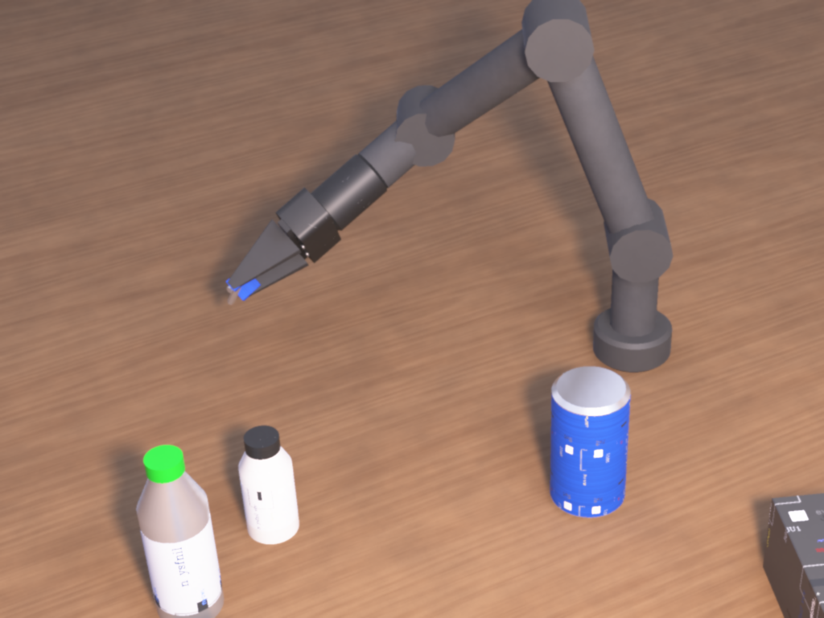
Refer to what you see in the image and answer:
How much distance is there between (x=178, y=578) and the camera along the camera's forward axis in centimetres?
110.8

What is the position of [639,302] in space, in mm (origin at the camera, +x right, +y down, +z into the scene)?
(221, -6, 1364)

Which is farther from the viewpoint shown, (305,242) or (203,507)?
(305,242)

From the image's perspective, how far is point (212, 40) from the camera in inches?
83.62

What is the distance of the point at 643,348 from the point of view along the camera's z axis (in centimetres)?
137.5

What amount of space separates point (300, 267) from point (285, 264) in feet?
0.052

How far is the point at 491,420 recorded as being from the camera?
1.344m

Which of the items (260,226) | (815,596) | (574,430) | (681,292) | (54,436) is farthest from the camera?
(260,226)

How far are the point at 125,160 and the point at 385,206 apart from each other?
0.367 metres

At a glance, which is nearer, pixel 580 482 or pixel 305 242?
pixel 580 482

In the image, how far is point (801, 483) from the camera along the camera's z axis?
125.1cm

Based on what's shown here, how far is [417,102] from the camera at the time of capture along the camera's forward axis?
1392 mm

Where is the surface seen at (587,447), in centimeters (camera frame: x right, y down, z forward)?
(14.6, 11.6, 117.6)

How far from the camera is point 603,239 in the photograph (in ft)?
5.267

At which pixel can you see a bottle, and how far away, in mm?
(268, 487), 1181 mm

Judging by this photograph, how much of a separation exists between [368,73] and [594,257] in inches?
22.66

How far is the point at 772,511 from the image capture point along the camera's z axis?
44.38 inches
